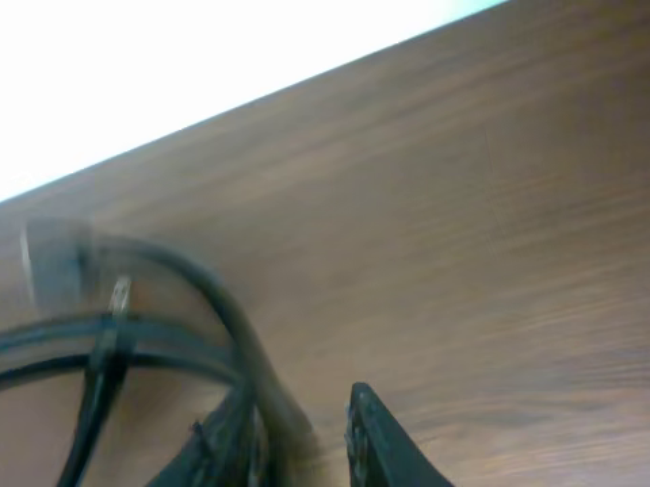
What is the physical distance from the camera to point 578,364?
1.073 ft

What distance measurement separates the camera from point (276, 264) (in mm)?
436

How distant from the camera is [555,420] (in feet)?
1.036

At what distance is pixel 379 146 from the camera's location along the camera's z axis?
46.4 centimetres

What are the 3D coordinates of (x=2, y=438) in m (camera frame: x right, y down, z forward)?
(-0.335, 0.203, 0.438)

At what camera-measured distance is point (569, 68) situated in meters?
0.440

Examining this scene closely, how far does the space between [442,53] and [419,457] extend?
0.509 metres

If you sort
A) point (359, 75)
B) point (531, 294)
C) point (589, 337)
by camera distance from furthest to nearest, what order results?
point (359, 75) > point (531, 294) > point (589, 337)

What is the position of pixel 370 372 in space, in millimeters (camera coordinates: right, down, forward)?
(37, 107, 365)

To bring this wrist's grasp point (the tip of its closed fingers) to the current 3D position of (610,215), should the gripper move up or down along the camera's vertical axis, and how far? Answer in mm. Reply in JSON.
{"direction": "up", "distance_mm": 57}

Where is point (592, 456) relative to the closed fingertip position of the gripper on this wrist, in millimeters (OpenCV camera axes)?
(184, 109, 207)

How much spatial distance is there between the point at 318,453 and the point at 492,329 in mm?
170

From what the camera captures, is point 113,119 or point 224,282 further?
point 113,119

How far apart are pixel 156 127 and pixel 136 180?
74 mm

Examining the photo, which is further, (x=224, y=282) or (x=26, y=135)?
(x=26, y=135)

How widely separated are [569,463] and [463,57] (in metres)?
0.398

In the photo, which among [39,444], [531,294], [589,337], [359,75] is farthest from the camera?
[359,75]

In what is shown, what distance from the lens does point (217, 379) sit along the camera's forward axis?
1.314 feet

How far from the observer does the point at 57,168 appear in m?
0.584

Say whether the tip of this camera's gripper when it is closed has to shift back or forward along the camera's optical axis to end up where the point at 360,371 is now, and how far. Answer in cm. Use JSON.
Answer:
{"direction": "forward", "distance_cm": 27.3}

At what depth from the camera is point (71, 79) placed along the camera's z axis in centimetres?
47.6

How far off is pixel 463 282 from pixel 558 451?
0.452ft

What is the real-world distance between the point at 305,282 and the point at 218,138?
0.235 metres

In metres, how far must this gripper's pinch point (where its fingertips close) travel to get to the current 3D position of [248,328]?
0.330

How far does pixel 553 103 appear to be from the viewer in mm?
428

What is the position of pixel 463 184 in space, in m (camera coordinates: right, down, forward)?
(0.130, -0.055, 0.417)

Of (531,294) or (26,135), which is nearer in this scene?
(531,294)
